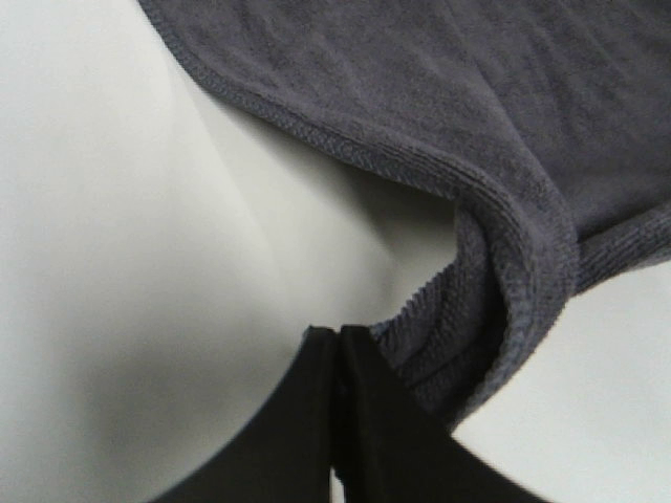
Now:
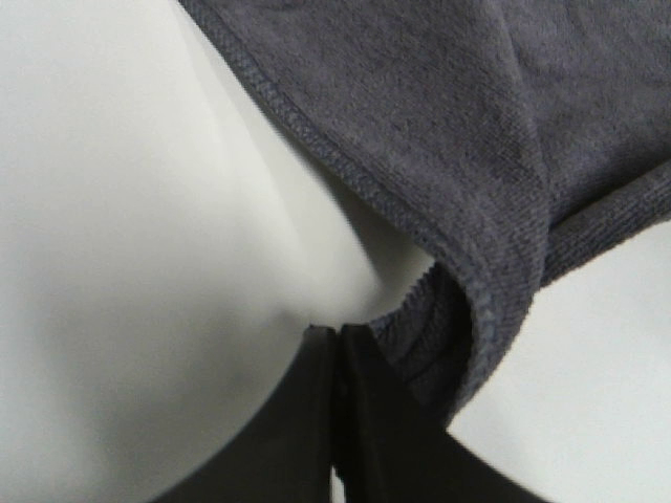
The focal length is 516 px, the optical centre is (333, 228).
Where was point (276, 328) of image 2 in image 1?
hidden
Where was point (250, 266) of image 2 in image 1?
hidden
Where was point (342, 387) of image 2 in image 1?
on the gripper
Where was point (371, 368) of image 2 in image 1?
on the gripper
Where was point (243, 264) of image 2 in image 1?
hidden
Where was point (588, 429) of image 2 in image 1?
out of view
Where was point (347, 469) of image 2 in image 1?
on the gripper
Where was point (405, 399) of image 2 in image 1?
on the gripper
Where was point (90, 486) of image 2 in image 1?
out of view
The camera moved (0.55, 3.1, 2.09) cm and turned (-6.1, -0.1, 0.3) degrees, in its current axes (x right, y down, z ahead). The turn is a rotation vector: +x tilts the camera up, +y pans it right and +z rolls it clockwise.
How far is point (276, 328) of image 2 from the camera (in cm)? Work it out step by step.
In image 1: hidden, so can't triangulate
Depth ≈ 14.1 cm
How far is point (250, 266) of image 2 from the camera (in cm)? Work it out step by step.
In image 1: hidden, so can't triangulate
Depth ≈ 14.5 cm
